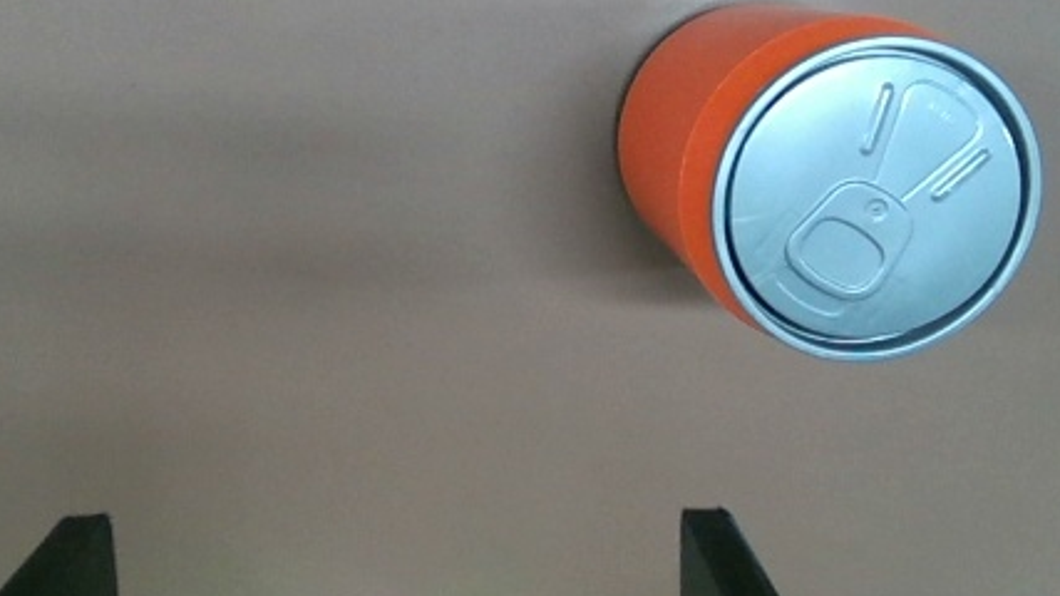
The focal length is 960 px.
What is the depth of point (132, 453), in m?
0.718
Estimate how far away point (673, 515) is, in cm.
73.6
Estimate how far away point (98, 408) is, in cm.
71.0
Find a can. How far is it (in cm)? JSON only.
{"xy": [835, 165], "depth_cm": 46.7}
